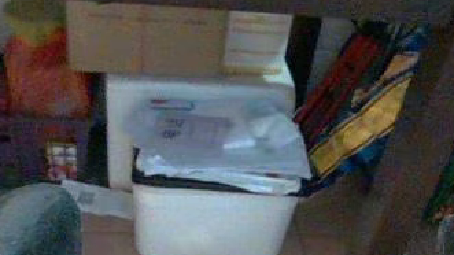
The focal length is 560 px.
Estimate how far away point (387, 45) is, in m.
1.29
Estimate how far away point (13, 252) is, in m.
0.07
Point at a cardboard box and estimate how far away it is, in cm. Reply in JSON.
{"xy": [114, 37], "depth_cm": 103.7}
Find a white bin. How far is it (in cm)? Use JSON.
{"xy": [181, 222], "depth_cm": 102.6}
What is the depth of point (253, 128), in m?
1.02
